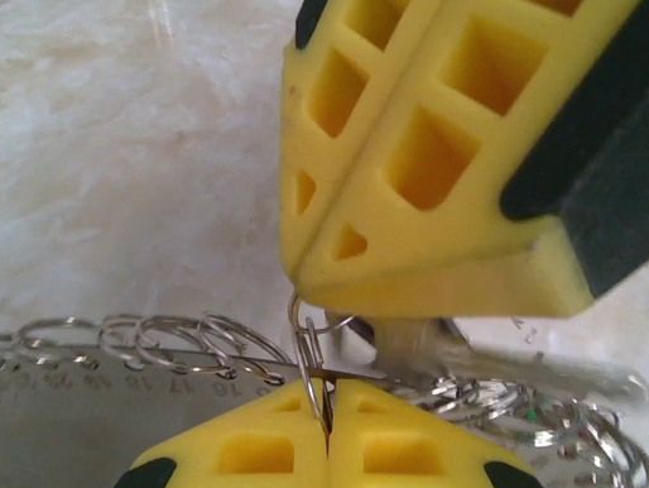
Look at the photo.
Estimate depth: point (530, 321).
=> 9.3 inches.
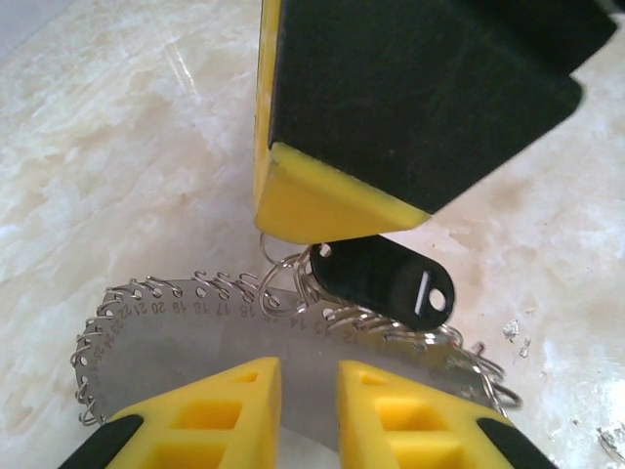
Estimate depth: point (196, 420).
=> 2.9 inches.
